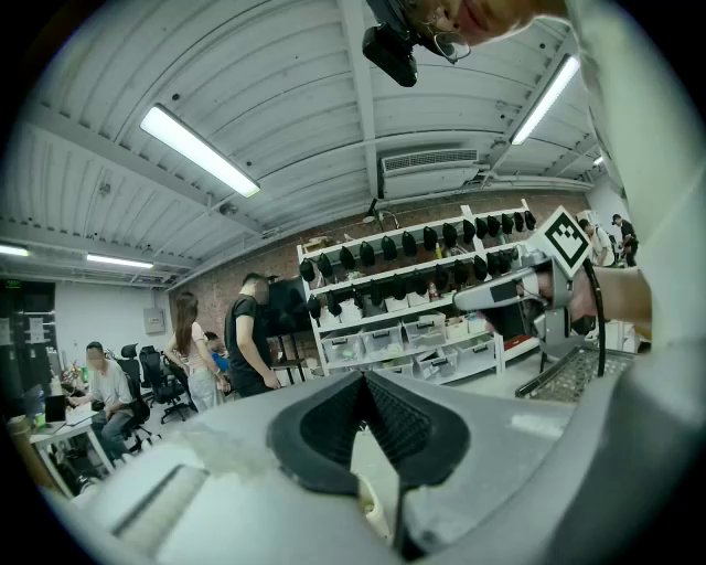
camera-to-point 297,328 distance (m):
2.0
camera-to-point 317,302 distance (m):
1.7
camera-to-point 362,166 distance (m):
1.8
camera-to-point 478,205 distance (m):
2.1
camera-to-point 323,195 distance (m):
2.3
